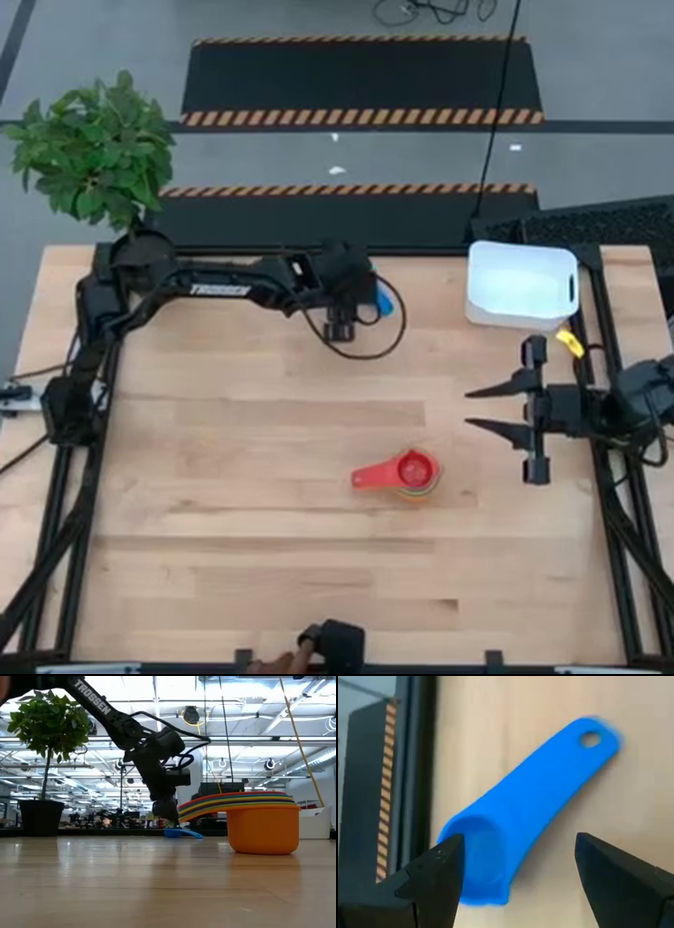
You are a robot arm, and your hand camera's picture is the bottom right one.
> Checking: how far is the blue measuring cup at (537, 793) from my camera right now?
I'd say 5.3 inches.
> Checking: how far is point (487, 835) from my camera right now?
I'd say 5.7 inches.
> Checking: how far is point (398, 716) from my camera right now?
I'd say 8.0 inches.
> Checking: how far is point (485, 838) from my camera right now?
I'd say 5.7 inches.
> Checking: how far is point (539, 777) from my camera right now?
I'd say 5.3 inches.
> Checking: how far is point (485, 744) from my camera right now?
I'd say 7.1 inches.
